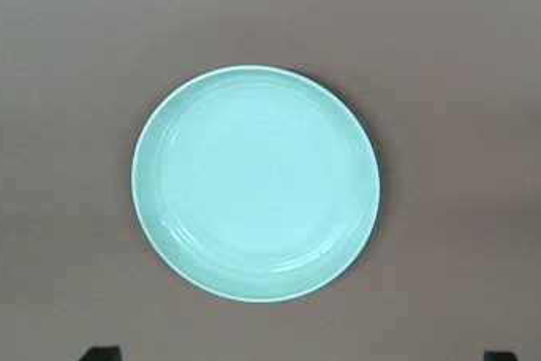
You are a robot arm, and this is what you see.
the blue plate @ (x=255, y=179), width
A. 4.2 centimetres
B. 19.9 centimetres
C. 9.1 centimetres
B. 19.9 centimetres
